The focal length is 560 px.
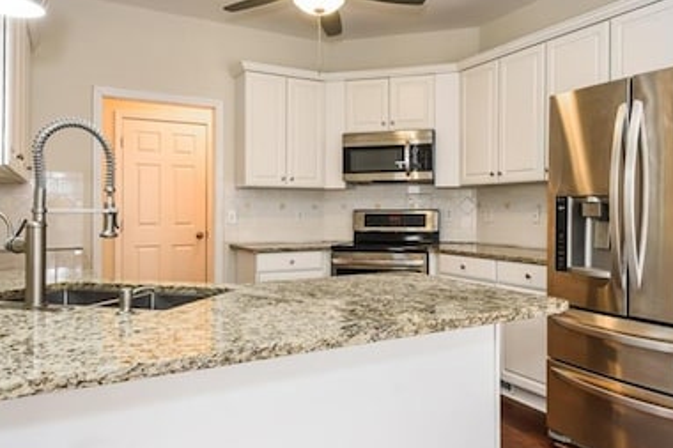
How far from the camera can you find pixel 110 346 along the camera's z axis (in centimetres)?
109

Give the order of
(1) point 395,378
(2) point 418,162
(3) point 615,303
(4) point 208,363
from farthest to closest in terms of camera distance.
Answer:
(2) point 418,162 > (3) point 615,303 > (1) point 395,378 > (4) point 208,363

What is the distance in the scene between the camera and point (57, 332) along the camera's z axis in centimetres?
122

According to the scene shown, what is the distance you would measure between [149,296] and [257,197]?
2.54 m

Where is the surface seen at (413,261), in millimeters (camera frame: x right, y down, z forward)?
(565, 266, 4001)

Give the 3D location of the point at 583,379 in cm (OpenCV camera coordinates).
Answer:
(112, 70, 246)

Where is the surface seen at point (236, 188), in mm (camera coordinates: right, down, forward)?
(-778, -284, 4490)

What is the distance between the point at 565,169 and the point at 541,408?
4.64 feet

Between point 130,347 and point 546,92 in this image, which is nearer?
point 130,347

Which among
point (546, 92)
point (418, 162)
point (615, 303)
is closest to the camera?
point (615, 303)

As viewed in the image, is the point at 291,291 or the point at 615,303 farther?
the point at 615,303

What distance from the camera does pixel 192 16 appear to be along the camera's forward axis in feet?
14.0

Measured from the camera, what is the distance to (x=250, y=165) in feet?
14.0

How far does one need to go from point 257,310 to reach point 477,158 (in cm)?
284

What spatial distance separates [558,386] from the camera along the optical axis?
2603 millimetres

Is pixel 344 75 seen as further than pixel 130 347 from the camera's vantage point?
Yes

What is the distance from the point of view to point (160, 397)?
124cm

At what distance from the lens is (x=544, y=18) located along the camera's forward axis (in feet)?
12.2

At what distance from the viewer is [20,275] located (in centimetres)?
248

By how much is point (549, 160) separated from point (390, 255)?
5.24 ft

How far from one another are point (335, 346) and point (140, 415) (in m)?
0.44

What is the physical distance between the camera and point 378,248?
4.10 metres

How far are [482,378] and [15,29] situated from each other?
2054mm
